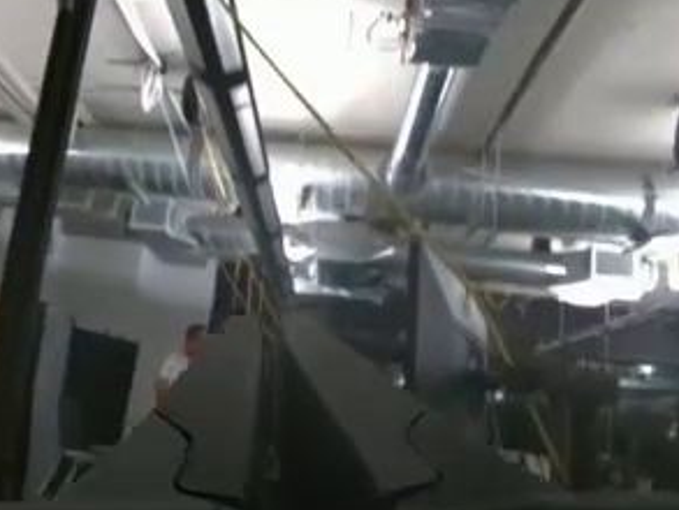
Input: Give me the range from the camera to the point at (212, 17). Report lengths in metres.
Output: 2.234 metres.
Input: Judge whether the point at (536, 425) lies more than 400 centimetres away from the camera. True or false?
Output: False.
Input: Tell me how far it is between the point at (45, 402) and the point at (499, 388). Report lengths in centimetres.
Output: 401.6 centimetres.
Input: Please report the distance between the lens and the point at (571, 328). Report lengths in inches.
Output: 213.7 inches.
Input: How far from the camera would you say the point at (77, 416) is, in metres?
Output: 4.813 metres.
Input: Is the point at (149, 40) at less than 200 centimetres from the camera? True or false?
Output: False.
